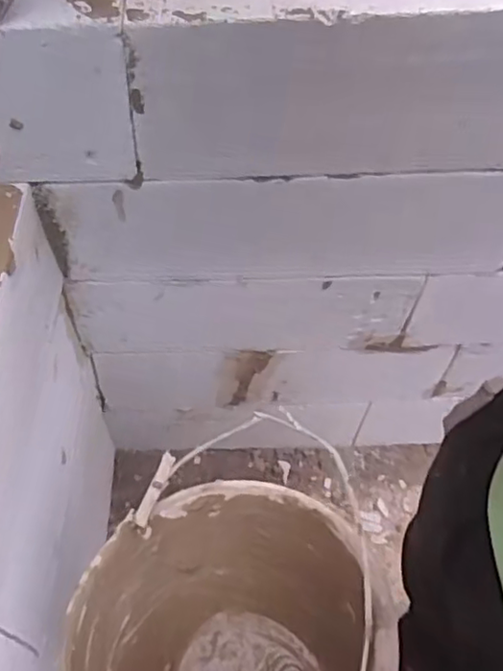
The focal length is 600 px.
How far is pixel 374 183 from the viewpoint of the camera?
699 mm

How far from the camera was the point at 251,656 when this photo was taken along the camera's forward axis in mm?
739

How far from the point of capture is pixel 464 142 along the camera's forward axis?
65.8 centimetres

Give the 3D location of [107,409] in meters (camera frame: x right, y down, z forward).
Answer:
(-0.272, 0.129, 1.124)

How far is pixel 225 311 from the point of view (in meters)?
0.907

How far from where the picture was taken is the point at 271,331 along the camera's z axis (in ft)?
3.159

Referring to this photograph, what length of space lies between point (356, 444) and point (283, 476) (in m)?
0.163

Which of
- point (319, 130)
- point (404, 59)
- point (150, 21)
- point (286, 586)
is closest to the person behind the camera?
point (150, 21)

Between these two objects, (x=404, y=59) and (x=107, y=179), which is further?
(x=107, y=179)

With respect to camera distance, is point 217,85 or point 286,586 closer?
point 217,85

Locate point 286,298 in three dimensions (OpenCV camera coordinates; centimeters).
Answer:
(4.6, -6.0, 88.4)

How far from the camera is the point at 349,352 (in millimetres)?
1039

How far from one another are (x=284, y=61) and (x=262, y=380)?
644 mm

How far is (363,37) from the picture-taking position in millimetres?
532

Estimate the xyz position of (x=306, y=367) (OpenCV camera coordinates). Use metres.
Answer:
(0.086, 0.044, 1.063)

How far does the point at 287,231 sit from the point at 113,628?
474 mm

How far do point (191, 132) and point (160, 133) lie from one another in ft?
0.107

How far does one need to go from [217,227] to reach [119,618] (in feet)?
1.441

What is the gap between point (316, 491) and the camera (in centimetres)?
131.7

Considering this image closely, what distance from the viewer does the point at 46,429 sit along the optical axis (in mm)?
794

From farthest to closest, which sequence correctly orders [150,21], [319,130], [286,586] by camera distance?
[286,586], [319,130], [150,21]

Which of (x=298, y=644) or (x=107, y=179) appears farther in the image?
(x=298, y=644)

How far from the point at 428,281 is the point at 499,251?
0.325 feet
